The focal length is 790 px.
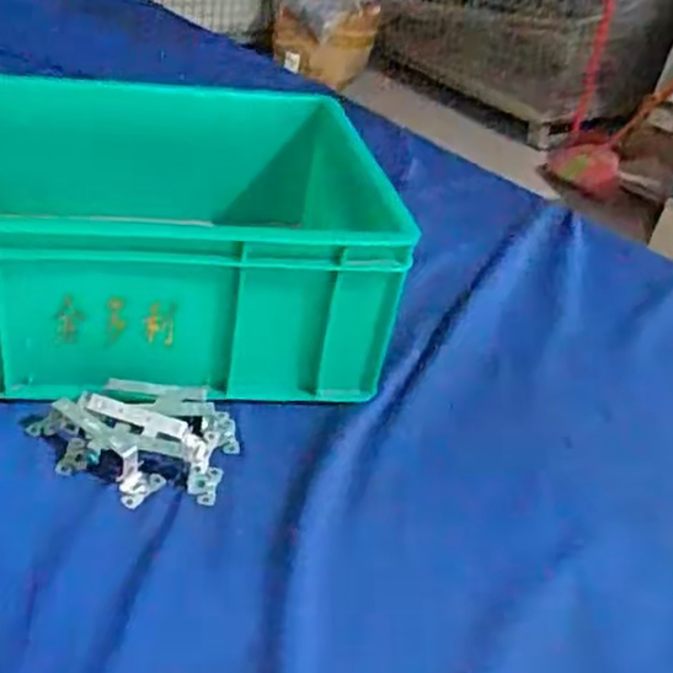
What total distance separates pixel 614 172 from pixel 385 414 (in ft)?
7.98

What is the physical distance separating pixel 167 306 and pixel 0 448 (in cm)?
14.8

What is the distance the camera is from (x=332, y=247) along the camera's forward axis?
1.732 ft

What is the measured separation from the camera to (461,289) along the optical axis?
79.9 cm

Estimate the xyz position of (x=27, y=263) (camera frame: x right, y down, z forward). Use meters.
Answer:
(-0.195, -0.046, 0.482)

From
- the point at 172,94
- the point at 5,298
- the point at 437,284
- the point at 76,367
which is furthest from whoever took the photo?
the point at 437,284

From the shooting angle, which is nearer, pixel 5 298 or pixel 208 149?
pixel 5 298

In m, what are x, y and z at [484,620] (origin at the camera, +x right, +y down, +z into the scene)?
(0.092, 0.181, 0.517)

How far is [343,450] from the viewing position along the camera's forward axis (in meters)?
0.59

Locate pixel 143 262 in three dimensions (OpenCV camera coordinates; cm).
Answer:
(-12.6, -4.8, 50.4)

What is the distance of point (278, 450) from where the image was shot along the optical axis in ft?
1.88

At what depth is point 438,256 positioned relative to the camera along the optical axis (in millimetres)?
839

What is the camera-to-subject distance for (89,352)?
539 mm

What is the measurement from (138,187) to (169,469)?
1.103 feet

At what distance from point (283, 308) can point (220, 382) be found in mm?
76

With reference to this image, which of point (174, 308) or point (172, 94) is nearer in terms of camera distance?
point (174, 308)

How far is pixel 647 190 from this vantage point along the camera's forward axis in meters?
2.71

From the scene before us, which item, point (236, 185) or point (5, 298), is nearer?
point (5, 298)

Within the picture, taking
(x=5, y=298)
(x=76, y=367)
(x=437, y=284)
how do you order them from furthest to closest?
1. (x=437, y=284)
2. (x=76, y=367)
3. (x=5, y=298)

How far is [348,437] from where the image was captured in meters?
0.60

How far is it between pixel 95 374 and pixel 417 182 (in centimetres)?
57.3

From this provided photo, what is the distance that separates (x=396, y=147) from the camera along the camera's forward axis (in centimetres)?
106.0

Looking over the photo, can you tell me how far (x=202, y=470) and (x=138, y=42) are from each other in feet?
4.08
